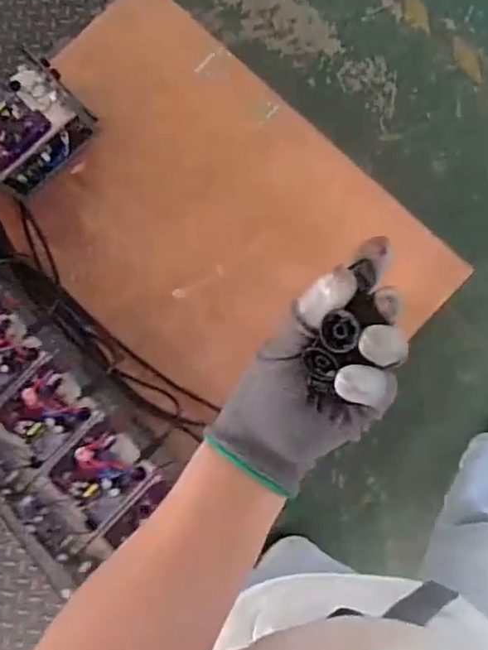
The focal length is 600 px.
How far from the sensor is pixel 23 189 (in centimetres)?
122.6

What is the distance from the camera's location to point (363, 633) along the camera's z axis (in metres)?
0.363

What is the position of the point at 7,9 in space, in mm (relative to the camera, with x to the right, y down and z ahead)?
(-575, -774, 1456)

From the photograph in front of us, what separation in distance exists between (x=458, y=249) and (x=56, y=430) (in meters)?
0.883

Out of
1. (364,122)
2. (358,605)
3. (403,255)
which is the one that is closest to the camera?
(358,605)

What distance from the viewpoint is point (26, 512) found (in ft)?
3.402

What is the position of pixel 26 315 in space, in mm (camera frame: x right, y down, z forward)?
(-390, -19, 1102)

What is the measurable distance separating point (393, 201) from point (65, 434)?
2.501 ft

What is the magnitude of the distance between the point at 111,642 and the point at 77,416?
2.526 feet

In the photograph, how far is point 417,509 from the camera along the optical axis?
4.133ft

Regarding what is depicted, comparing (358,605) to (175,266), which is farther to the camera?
(175,266)

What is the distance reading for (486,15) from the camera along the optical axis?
1.363 meters

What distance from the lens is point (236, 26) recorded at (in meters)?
1.371

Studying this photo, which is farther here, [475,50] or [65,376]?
[475,50]

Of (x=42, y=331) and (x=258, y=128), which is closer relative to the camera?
(x=42, y=331)

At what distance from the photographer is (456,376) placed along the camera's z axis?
1.277 m

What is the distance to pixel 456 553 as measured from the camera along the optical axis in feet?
2.449

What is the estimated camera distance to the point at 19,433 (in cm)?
106.9

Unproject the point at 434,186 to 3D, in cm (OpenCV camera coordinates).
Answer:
(41.8, -30.4, 127.1)

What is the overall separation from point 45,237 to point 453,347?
895 millimetres

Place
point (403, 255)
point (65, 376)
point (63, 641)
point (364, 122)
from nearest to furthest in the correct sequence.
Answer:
point (63, 641), point (65, 376), point (403, 255), point (364, 122)

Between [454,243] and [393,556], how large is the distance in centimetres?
67.2

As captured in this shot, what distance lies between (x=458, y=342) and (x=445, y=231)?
0.794 feet
